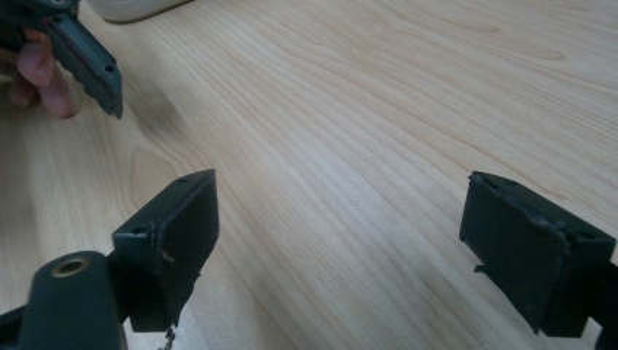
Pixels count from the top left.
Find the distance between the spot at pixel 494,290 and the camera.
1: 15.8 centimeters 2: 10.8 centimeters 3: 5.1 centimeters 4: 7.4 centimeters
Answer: 2
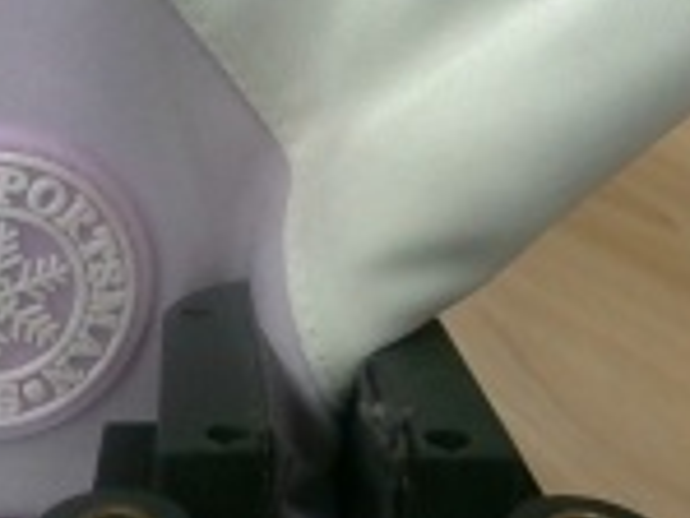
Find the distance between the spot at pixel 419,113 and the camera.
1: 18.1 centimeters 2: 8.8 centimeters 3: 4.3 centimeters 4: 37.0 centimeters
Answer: 2
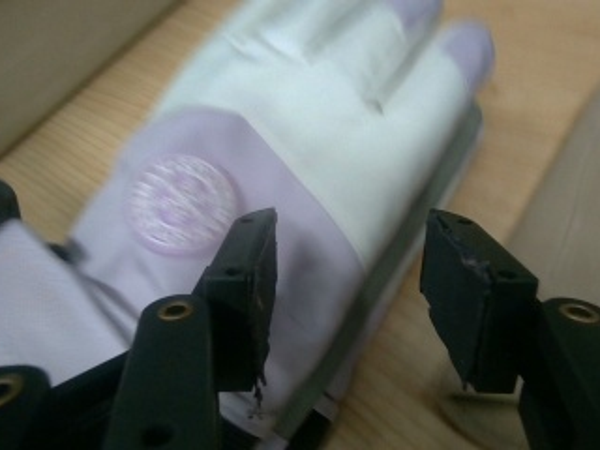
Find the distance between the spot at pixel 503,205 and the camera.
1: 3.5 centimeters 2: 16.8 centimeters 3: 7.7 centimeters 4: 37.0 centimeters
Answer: 2
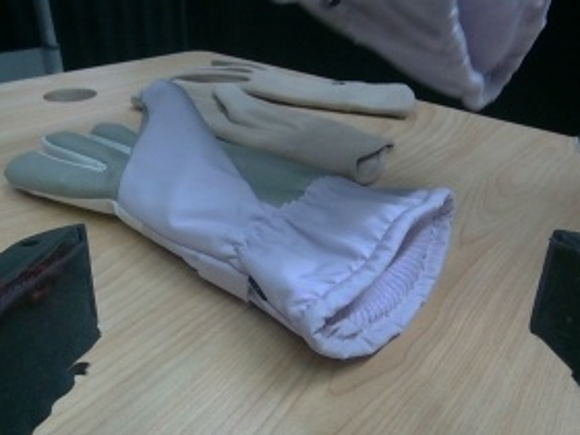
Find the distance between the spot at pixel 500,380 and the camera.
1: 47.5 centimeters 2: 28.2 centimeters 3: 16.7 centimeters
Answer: 3
